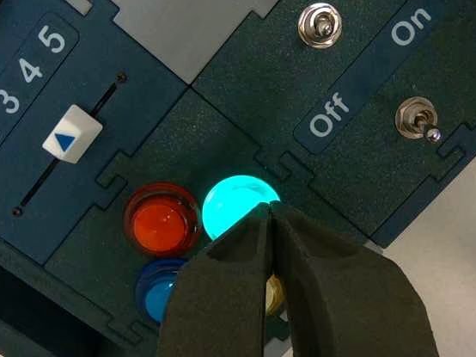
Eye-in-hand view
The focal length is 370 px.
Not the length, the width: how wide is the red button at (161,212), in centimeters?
approximately 3.0 centimeters
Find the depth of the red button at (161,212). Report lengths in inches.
approximately 5.8 inches
